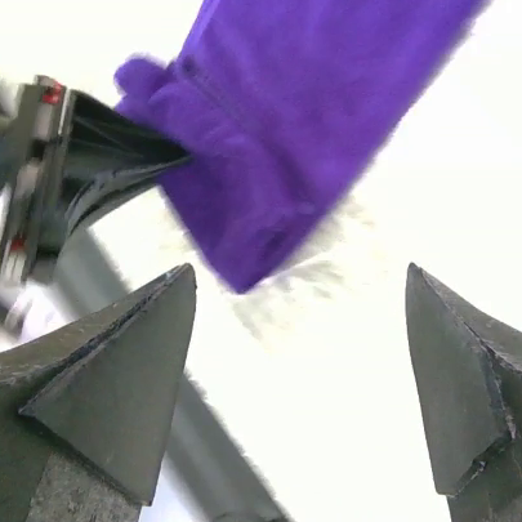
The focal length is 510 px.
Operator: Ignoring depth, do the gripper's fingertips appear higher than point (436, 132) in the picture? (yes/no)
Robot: no
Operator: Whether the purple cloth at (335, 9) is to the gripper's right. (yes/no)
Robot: yes
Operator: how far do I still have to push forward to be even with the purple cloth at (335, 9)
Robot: 16.5cm
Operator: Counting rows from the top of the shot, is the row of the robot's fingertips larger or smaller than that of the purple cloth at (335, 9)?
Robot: larger
